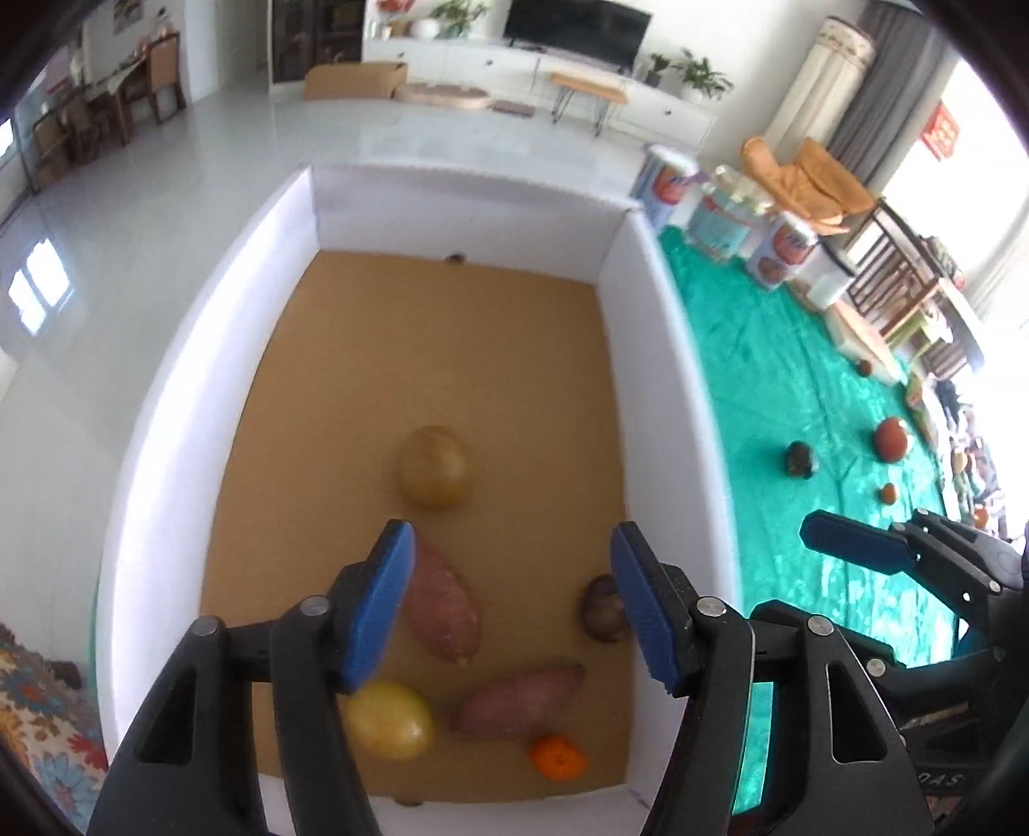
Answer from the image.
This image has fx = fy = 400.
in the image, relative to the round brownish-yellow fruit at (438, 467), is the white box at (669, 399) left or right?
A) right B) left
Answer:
A
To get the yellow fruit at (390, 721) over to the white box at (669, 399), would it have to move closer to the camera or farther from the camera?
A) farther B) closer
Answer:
A
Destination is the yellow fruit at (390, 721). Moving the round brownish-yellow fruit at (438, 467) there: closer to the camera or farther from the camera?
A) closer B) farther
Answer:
A
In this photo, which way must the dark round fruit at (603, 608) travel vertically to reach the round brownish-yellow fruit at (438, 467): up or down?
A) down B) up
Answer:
B
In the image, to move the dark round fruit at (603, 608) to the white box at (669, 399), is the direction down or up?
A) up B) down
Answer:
A
